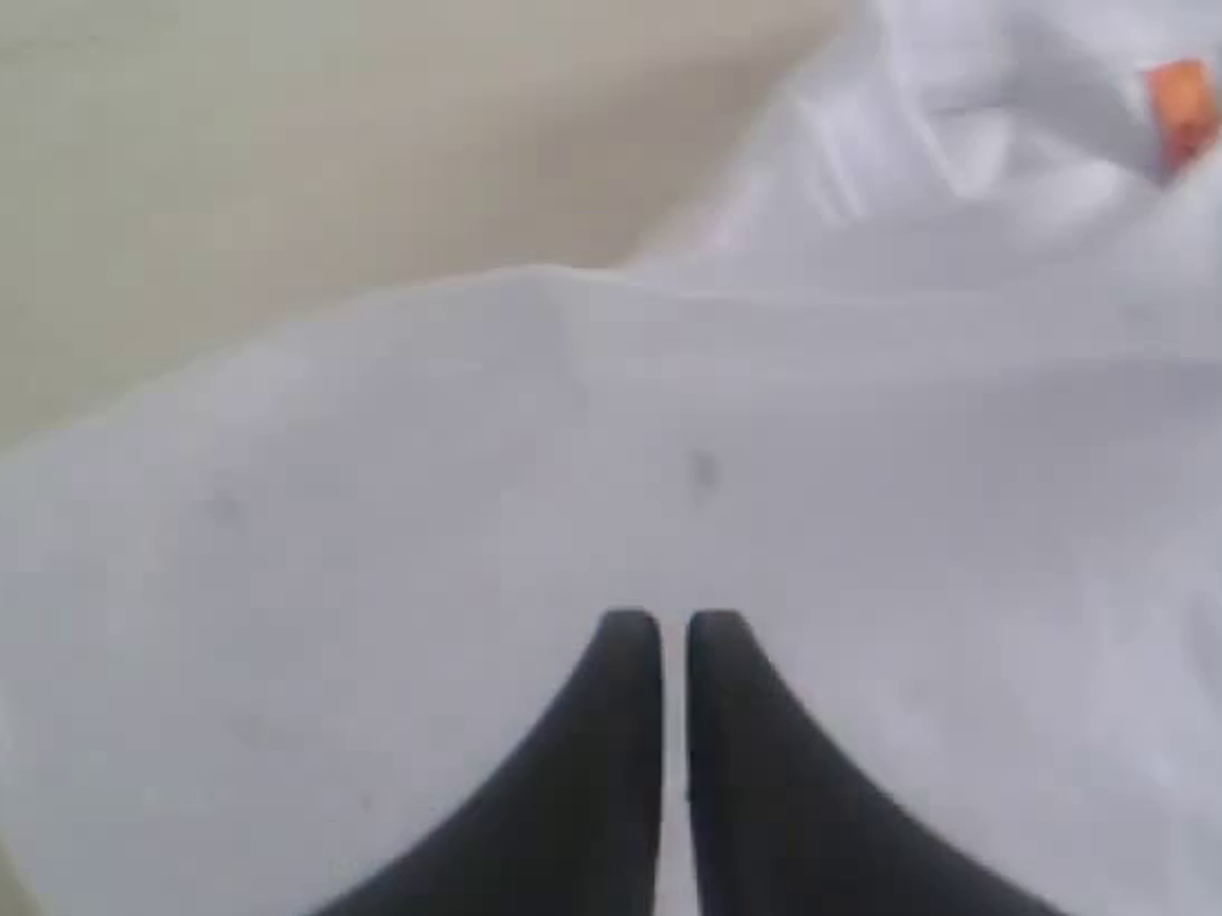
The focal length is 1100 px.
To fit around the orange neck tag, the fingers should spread 1.3 cm.
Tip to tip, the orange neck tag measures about 1.8 cm.
